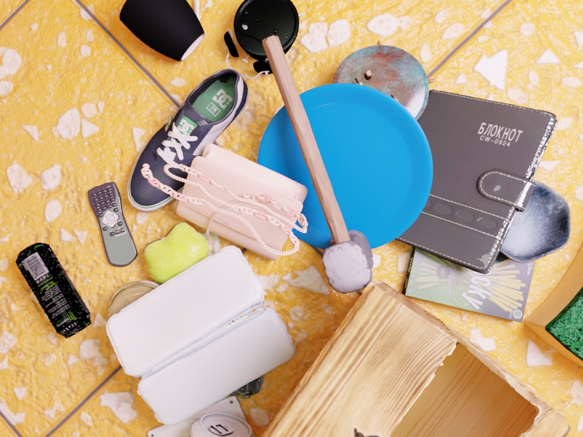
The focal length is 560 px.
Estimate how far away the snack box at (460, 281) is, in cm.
73.3
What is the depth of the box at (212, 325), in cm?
72.0
